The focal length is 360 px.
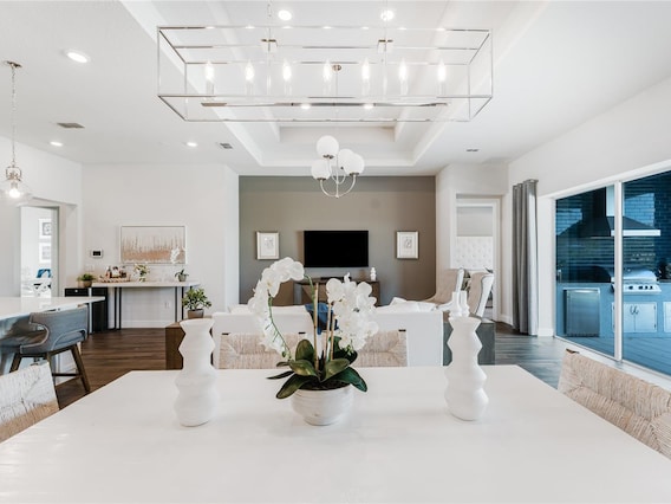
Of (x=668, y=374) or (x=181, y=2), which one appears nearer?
(x=181, y=2)

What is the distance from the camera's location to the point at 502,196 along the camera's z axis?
6.15m

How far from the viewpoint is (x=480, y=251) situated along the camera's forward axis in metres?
8.64

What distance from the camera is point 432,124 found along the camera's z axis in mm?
4798

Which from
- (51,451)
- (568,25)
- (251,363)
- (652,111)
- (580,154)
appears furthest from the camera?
(580,154)

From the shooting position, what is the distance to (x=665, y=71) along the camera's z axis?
279cm

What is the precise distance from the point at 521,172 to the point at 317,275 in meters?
3.88

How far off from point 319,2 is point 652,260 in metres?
3.99

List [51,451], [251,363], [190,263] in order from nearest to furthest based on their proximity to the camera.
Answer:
1. [51,451]
2. [251,363]
3. [190,263]

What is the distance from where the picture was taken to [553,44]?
8.02 ft

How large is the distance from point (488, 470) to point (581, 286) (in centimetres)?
474

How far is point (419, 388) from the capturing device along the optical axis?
1359mm

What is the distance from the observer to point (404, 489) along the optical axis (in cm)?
77

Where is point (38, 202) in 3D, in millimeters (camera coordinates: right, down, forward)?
(-4559, -754, 5707)

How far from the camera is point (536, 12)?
2.21 m

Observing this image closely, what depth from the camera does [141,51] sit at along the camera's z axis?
268 centimetres

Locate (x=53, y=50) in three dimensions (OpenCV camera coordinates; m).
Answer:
(-2.02, -1.45, 2.66)

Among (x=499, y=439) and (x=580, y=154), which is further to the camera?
(x=580, y=154)

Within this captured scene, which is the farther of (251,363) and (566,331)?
(566,331)

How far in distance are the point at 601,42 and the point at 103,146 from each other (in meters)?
5.71

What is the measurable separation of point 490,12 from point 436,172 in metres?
3.99

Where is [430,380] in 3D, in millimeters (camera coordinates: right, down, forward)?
(389, 522, 1446)

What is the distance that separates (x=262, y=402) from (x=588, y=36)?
2.98 metres
